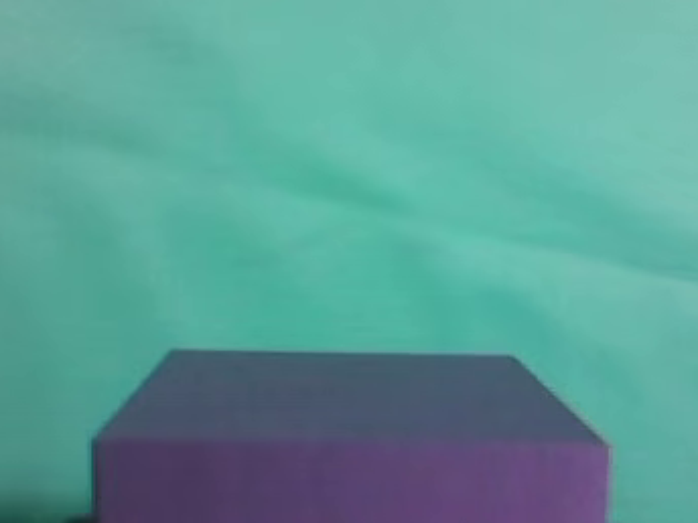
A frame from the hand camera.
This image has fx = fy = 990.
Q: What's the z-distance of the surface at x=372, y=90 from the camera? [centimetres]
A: Somewhere near 27.0 centimetres.
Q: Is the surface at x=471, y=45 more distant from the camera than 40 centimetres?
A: Nope.
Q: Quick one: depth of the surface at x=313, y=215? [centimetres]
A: Around 27.1 centimetres.
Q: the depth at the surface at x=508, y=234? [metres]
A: Approximately 0.271 metres.
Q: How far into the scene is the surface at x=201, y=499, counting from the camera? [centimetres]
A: Around 9.7 centimetres.
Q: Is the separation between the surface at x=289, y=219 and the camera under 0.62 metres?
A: Yep.
